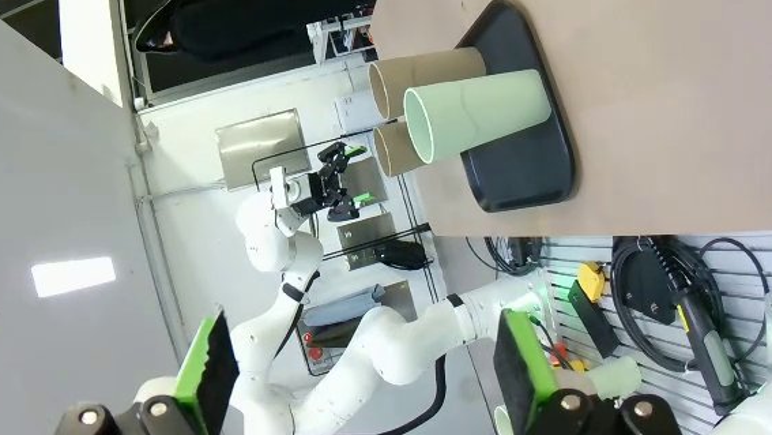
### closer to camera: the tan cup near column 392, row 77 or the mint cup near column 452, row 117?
the mint cup

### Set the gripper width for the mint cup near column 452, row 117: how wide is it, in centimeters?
approximately 7.2 centimeters

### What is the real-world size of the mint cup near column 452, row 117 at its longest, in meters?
approximately 0.166 meters

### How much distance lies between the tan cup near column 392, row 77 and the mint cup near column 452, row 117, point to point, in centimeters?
approximately 16.9 centimeters

